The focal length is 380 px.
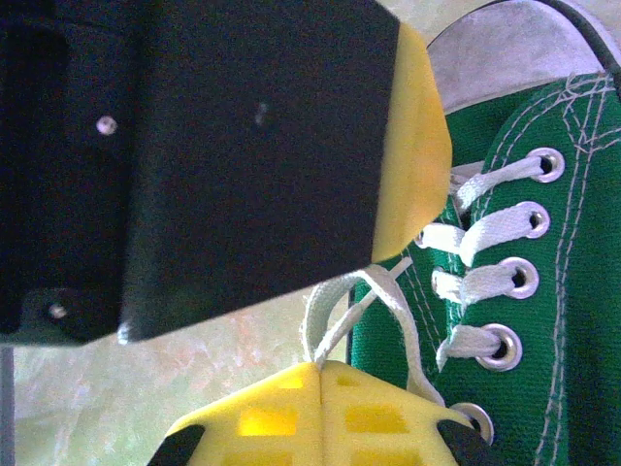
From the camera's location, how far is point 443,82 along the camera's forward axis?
0.406ft

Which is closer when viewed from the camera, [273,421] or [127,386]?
[273,421]

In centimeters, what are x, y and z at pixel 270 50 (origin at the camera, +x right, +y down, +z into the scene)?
(-0.6, -2.3, 4.8)

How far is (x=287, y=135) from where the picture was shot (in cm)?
5.0

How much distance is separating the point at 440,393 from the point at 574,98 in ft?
0.27

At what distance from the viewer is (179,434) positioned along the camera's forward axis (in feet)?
0.20

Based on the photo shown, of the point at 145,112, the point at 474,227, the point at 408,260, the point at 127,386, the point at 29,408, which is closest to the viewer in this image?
the point at 145,112

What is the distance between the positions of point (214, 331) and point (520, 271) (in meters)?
0.16

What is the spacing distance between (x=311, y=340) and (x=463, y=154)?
69 millimetres

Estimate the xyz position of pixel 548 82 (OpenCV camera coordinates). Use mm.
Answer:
(64, -41, 101)

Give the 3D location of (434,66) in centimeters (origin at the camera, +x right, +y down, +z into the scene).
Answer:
(4.2, -5.8, 13.1)

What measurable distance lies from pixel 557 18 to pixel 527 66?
2.0cm

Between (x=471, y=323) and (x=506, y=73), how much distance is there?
0.08 metres

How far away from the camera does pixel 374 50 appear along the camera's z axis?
0.05m

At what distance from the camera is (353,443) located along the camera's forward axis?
58mm

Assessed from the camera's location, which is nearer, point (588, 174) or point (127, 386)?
point (588, 174)

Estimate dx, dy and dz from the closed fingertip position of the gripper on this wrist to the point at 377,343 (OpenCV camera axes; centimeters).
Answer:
(1.8, -0.4, 2.0)

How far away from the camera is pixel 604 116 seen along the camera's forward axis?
0.310 ft

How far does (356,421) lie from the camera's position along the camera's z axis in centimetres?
6.8

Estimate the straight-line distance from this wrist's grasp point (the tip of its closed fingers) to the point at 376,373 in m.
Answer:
0.02

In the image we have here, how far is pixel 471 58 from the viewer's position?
0.12m

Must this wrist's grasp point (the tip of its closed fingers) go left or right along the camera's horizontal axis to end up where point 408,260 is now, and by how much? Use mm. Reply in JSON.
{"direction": "right", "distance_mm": 28}

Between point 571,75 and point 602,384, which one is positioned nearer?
point 602,384

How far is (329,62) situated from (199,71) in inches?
0.67

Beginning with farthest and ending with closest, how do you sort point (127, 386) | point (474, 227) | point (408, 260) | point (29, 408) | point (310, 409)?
1. point (29, 408)
2. point (127, 386)
3. point (408, 260)
4. point (474, 227)
5. point (310, 409)

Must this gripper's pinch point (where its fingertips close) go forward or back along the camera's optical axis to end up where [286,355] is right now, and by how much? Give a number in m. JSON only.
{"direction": "forward", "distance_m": 0.073}

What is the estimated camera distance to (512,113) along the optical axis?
10.2cm
